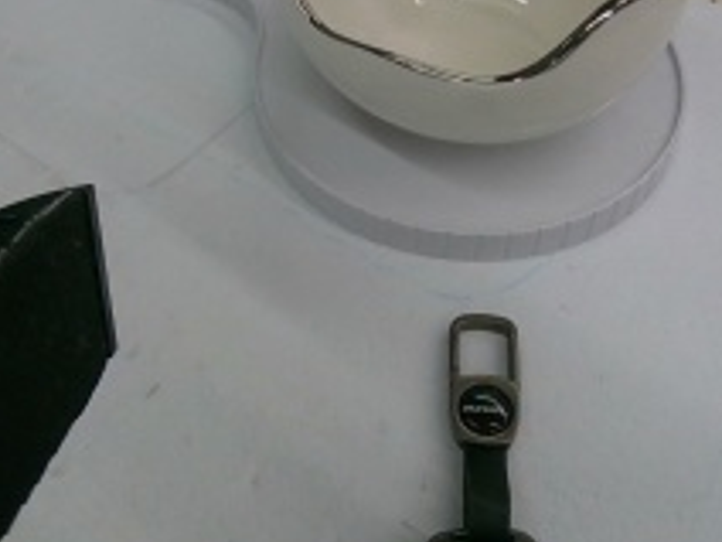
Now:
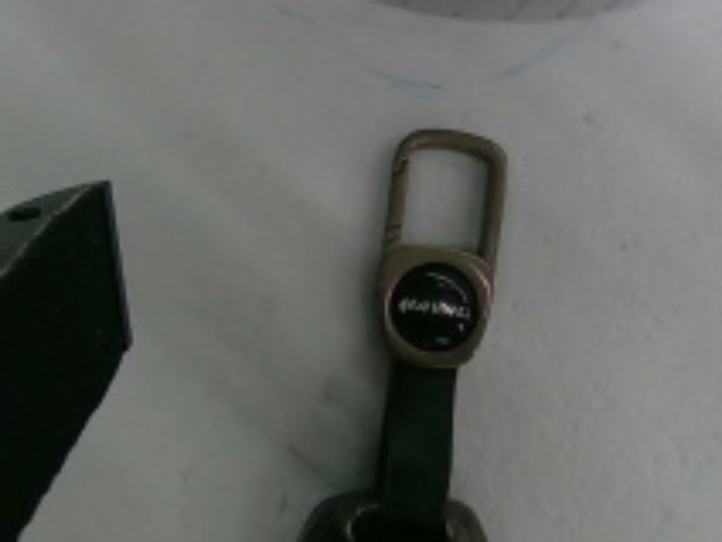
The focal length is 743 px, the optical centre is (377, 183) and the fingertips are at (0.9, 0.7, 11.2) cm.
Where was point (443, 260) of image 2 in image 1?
[488, 382]
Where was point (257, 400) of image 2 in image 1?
[378, 491]
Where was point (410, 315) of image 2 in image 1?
[471, 414]
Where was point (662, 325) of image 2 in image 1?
[639, 425]
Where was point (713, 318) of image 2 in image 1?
[673, 418]
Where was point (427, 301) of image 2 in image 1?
[480, 405]
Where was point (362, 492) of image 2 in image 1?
[455, 530]
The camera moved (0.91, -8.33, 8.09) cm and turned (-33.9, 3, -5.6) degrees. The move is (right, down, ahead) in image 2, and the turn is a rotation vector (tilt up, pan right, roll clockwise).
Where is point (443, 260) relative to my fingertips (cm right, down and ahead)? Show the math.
Same point in image 1: (488, 382)
Lens distortion: small
Corrected for the turn = (488, 382) rotated by (33.9, -3, 5.6) degrees = (451, -62)
Shift in y = -62 - 260 = -322 px
Pixels from centre = -62 - 183 = -245 px
Depth = (focal length * move down - pixels from centre * move ahead) / shift = (743 * (-8.33) - (-245) * 8.09) / (-322) = (-6189.19 - (-1982.05)) / (-322) = -4207.14 / (-322) = 13.1 cm
Right of the camera = (x - centre x) * depth / focal length = (443 - 377) * 13.1 / 743 = 1.2 cm
Down from the camera = (y - centre y) * depth / focal length = (260 - 183) * 13.1 / 743 = 1.4 cm
From the fingertips = (right, down, depth) - fingertips = (1.2, 1.4, 13.1) - (0.9, 0.7, 11.2) = (0.3, 0.7, 1.9) cm
Between the fingers? no
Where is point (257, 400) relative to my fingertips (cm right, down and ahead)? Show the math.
Same point in image 1: (378, 491)
Lens distortion: small
Corrected for the turn = (378, 491) rotated by (33.9, -3, 5.6) degrees = (332, 31)
Shift in y = 31 - 400 = -369 px
Pixels from centre = 31 - 183 = -152 px
Depth = (focal length * move down - pixels from centre * move ahead) / shift = (743 * (-8.33) - (-152) * 8.09) / (-369) = (-6189.19 - (-1229.68)) / (-369) = -4959.51 / (-369) = 13.4 cm
Right of the camera = (x - centre x) * depth / focal length = (257 - 377) * 13.4 / 743 = -2.2 cm
Down from the camera = (y - centre y) * depth / focal length = (400 - 183) * 13.4 / 743 = 3.9 cm
From the fingertips = (right, down, depth) - fingertips = (-2.2, 3.9, 13.4) - (0.9, 0.7, 11.2) = (-3.1, 3.2, 2.2) cm
Between the fingers? no
